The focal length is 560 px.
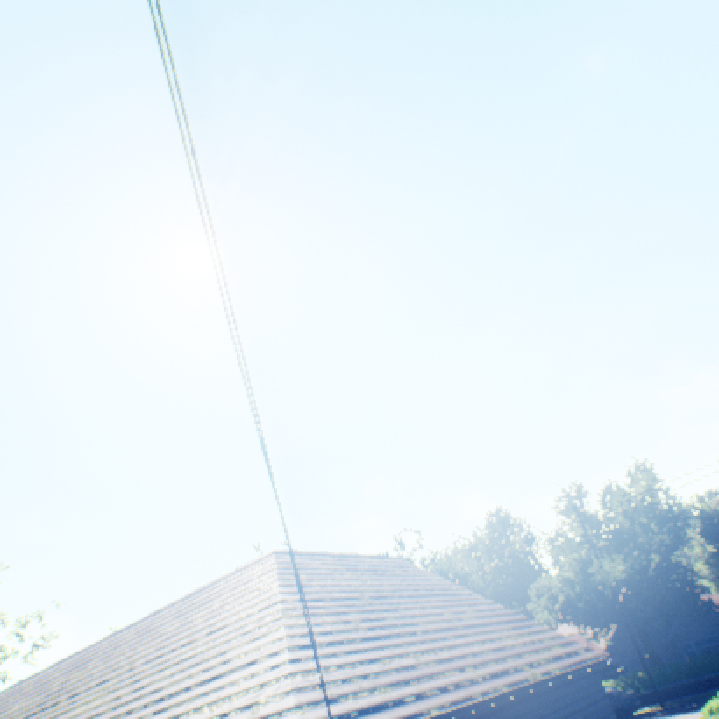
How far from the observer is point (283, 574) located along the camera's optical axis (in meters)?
12.5

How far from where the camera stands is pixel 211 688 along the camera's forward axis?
355 inches

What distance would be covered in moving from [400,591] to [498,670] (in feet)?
13.1

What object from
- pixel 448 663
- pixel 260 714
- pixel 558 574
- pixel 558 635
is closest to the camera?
pixel 260 714

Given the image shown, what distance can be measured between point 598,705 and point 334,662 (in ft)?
25.5

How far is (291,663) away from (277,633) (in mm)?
1287

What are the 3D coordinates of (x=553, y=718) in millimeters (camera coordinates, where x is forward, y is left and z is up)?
(10543, -3827, -7186)

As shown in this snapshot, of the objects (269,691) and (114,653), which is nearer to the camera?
(269,691)

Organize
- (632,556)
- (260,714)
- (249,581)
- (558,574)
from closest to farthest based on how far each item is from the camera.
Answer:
1. (260,714)
2. (249,581)
3. (632,556)
4. (558,574)

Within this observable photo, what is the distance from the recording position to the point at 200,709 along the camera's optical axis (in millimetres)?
8539

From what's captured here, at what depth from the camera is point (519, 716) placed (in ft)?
31.9

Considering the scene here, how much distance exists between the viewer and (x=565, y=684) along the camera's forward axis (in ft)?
38.1

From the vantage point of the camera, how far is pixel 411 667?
919 centimetres

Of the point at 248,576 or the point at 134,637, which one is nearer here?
the point at 248,576

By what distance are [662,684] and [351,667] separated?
3474 centimetres

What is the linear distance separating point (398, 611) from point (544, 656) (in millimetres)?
3359

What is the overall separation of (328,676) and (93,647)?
13.2 m

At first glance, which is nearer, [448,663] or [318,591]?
[448,663]

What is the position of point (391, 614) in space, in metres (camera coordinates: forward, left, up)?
(11.80, -0.73, -5.64)

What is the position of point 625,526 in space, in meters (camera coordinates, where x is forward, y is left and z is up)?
(38.06, -18.78, -12.33)

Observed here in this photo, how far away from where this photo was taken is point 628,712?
29.9m

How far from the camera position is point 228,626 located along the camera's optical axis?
1120cm

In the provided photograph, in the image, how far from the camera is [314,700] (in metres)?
7.16
